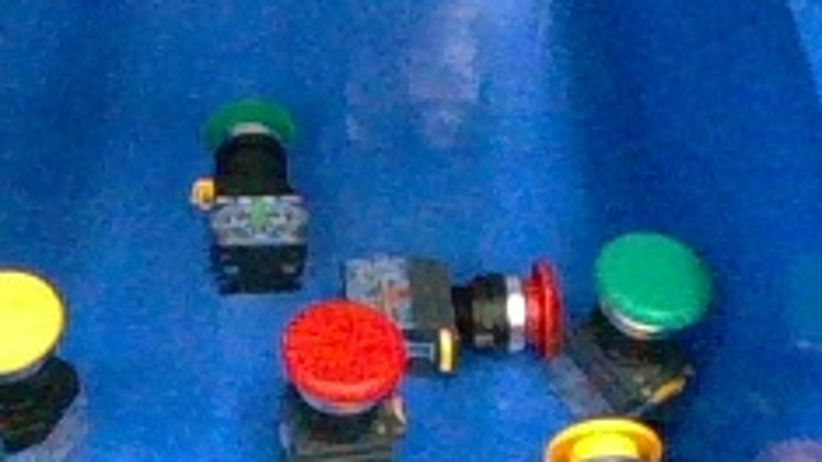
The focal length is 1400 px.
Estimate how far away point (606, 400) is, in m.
0.491
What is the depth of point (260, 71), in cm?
66.1
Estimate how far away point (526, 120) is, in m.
0.636
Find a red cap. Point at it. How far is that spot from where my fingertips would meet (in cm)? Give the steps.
Where the fingertips would meet: at (387, 433), depth ≈ 10.2 cm
Red cap: at (341, 348), depth ≈ 43.8 cm
Forward = object depth - fingertip depth = 43.8 - 10.2 = 33.6 cm
Right of the fingertips ≈ 1.5 cm
Down from the fingertips ≈ 4.4 cm
Total distance = √(forward² + right² + down²) = √(33.6² + 1.5² + 4.4²) = 33.9 cm
